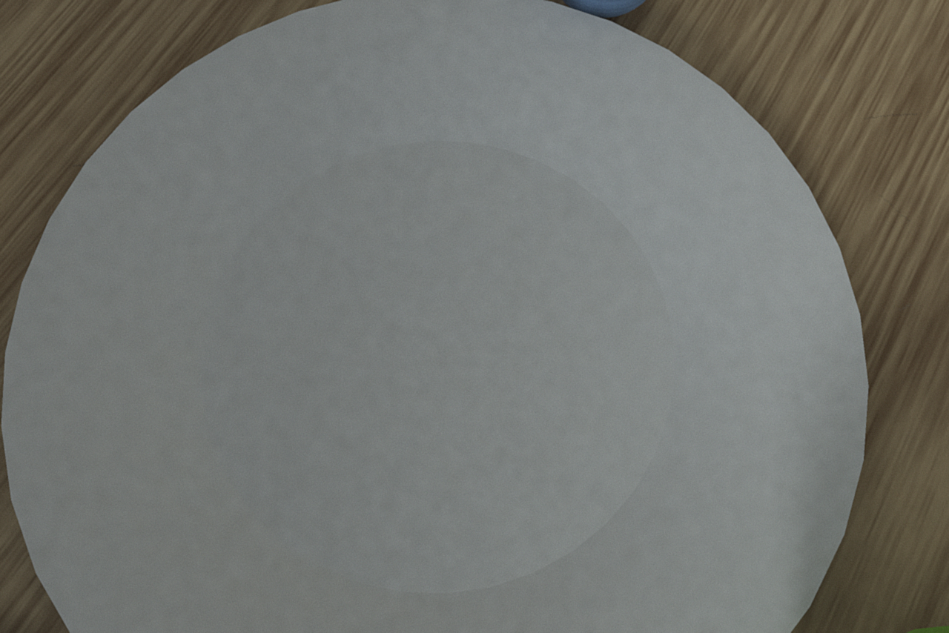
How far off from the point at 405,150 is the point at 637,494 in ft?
0.453

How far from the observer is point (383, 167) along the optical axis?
301mm

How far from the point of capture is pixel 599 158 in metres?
0.298

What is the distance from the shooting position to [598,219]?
29.3cm

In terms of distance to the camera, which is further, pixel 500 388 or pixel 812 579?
pixel 500 388

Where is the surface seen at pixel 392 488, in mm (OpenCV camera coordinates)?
(-24, 51, 263)

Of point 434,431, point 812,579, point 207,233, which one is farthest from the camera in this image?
point 207,233

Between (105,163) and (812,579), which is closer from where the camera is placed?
(812,579)

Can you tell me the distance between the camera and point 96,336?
271 mm

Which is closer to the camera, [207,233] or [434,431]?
[434,431]

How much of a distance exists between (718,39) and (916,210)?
3.65 inches

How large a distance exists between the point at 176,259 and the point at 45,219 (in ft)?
0.176

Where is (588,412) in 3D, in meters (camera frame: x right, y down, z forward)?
(0.035, 0.030, 0.270)

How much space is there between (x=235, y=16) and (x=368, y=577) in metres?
0.210

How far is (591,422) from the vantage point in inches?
10.60

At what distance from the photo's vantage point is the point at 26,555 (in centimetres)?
26.0

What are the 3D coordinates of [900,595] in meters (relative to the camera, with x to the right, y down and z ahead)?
(0.124, 0.081, 0.255)

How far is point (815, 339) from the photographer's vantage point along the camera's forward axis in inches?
10.54

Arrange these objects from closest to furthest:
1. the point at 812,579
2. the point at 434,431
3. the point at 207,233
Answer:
the point at 812,579, the point at 434,431, the point at 207,233

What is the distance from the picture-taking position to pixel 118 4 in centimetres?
33.0

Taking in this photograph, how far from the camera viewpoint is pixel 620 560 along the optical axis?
252 mm

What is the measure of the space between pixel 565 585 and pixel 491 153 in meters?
0.144

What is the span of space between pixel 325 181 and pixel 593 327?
10.3 centimetres
